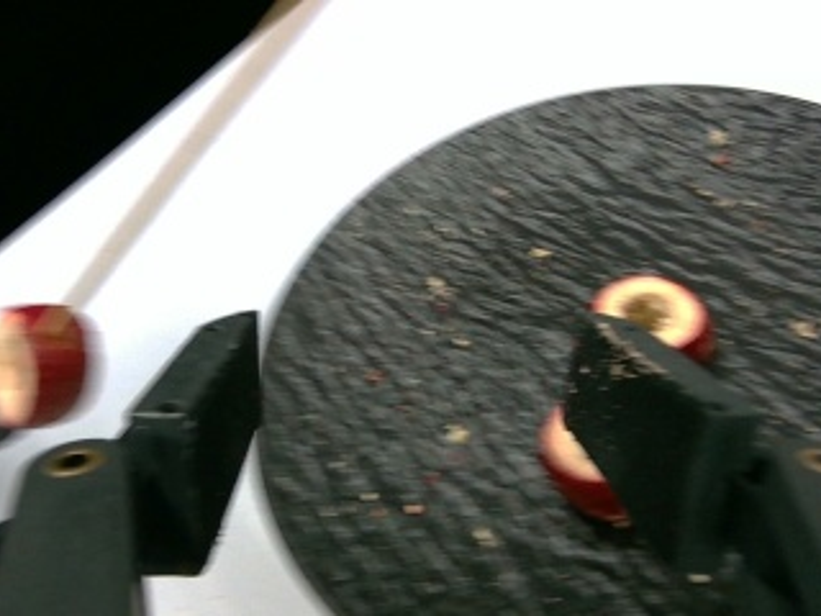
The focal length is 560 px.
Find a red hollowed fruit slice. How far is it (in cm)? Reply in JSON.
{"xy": [29, 368], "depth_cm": 12.3}
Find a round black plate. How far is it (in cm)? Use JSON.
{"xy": [740, 191], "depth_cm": 17.1}
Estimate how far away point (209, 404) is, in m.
0.08
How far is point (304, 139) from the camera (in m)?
0.34
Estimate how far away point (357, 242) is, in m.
0.23
